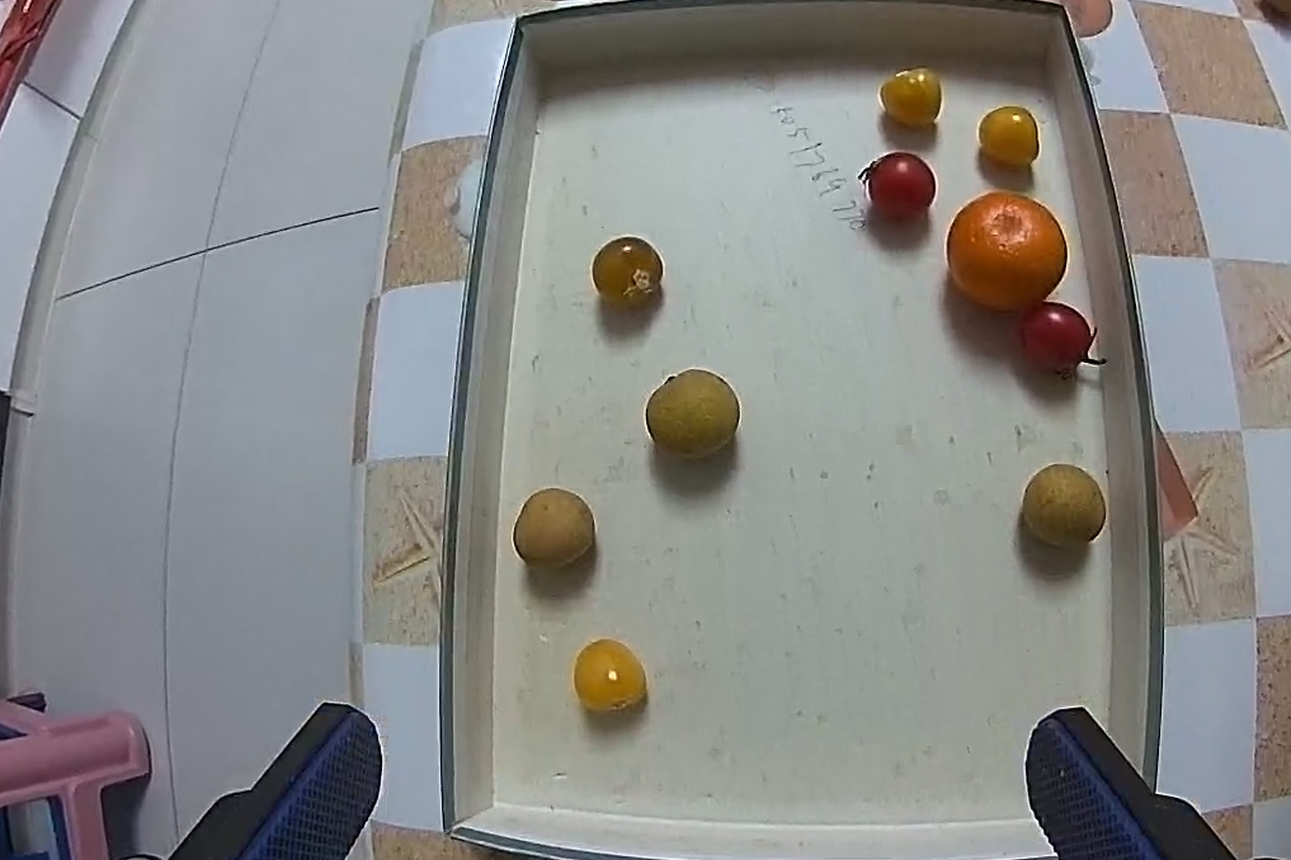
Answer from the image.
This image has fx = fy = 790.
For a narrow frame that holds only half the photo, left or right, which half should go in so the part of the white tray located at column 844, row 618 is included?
right
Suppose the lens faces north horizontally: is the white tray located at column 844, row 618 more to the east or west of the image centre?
east
